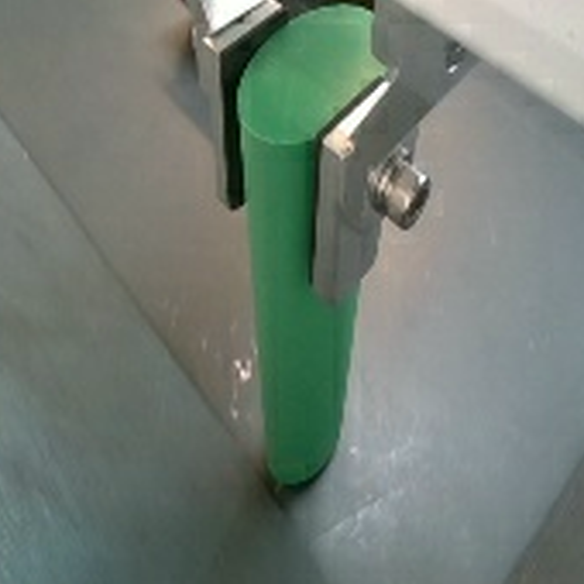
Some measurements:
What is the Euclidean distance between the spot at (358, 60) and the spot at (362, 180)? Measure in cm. The distance is about 2.8 cm.
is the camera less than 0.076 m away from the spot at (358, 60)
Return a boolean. False
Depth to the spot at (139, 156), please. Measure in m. 0.332 m.
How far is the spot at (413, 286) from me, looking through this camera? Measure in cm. Maybe 29.5 cm.
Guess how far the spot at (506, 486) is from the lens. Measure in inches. Around 9.8 in.
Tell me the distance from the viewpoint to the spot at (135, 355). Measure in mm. Roughly 241 mm from the viewpoint.
